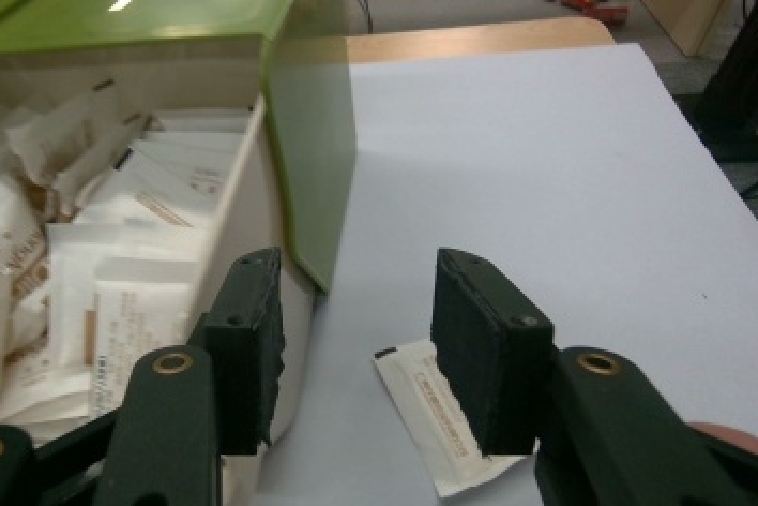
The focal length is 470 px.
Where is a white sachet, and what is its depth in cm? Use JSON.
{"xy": [461, 470], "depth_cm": 16.7}
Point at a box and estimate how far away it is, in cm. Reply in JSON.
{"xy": [234, 52], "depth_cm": 17.3}
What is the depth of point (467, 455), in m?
0.171
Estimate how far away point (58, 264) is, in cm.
15.4
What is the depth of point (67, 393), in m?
0.154
